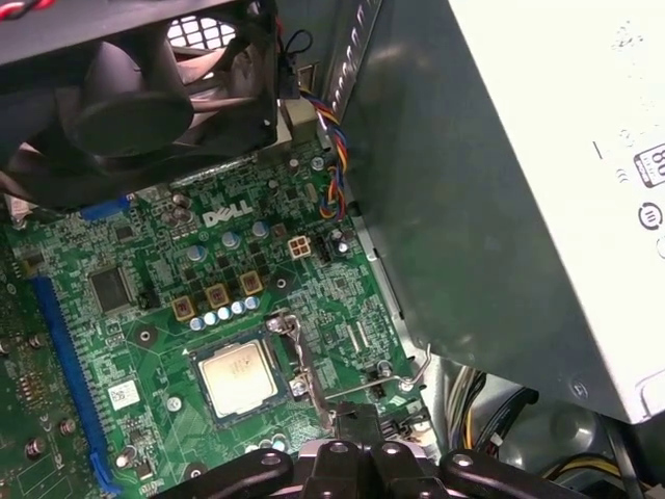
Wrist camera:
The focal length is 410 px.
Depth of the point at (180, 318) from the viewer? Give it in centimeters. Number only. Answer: 20.9
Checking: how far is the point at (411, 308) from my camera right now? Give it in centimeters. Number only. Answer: 21.8
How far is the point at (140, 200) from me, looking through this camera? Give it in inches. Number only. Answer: 8.7
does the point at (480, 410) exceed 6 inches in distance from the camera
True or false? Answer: true
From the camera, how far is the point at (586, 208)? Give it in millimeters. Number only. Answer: 95
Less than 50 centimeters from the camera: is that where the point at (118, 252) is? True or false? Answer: true
